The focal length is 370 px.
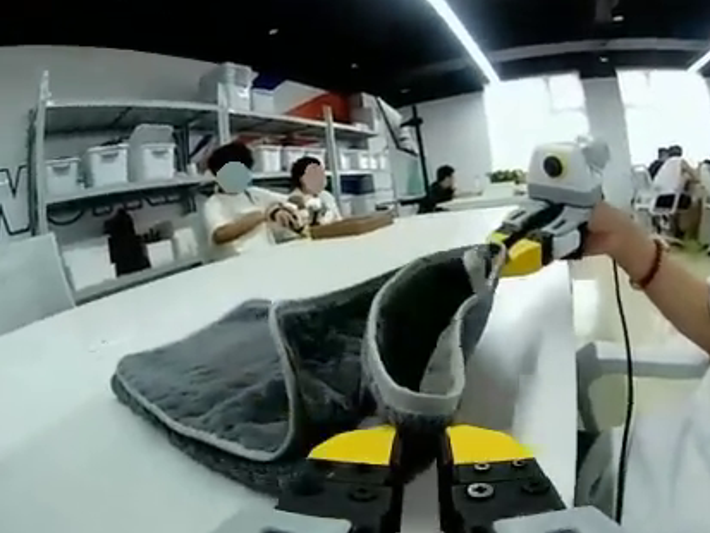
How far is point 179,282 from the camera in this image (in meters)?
0.959

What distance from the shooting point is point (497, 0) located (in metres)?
2.699

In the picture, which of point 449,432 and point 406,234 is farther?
point 406,234

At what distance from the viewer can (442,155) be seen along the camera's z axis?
5.477 m

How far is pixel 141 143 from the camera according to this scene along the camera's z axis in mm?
1982

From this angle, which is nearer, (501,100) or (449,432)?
(449,432)

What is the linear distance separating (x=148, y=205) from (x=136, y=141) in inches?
30.03

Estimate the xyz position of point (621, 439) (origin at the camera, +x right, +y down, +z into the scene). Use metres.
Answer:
(0.235, 0.162, 0.238)

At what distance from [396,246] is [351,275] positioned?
314 mm

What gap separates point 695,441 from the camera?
15.8 centimetres

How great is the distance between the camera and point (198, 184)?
2.873 metres

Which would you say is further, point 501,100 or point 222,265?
point 501,100

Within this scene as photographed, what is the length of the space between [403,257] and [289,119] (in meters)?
2.904

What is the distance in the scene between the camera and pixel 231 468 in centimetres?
16.7

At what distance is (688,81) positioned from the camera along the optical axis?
10.730ft

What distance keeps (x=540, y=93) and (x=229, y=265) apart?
17.724 feet

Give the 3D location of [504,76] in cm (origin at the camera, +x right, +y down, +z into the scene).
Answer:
(220.3, -296.7, 472.8)
